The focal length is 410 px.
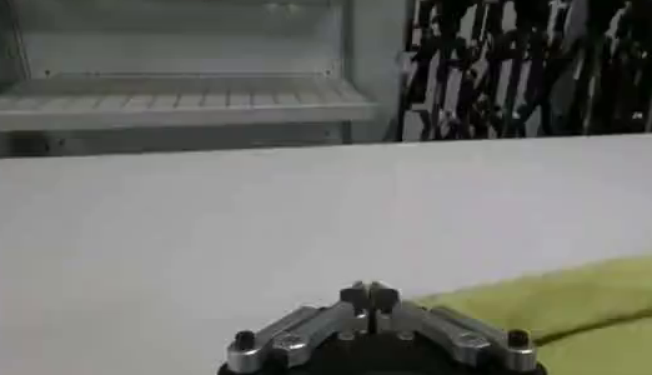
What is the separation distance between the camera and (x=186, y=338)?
245 mm

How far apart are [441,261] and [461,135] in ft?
2.861

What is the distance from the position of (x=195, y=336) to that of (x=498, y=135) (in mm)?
1160

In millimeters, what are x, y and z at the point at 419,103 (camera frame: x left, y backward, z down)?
(-282, -1238, -254)

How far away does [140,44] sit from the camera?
1.178 metres

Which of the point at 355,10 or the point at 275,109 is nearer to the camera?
the point at 275,109

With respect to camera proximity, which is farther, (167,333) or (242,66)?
(242,66)

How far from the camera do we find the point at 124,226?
1.175 feet

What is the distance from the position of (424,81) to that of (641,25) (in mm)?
658

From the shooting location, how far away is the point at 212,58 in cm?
123.2

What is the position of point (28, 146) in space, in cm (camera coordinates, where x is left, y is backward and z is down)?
(82.9, -117.8, -11.3)

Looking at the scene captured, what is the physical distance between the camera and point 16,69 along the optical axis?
112.1 centimetres

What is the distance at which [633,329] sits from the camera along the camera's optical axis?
25.2cm

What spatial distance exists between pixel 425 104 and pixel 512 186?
2.572 feet

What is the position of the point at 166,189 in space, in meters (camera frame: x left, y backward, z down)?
(0.161, -0.424, 0.002)

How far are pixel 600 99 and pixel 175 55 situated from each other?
4.309 ft

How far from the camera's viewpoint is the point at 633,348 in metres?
0.238

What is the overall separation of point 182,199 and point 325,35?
1000 millimetres

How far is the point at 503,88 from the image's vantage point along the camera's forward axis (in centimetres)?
125.7

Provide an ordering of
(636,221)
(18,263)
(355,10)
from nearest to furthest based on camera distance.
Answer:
(18,263)
(636,221)
(355,10)

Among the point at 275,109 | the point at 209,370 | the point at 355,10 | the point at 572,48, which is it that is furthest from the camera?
the point at 572,48

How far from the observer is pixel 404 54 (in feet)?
2.851

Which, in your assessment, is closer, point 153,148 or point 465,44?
point 465,44
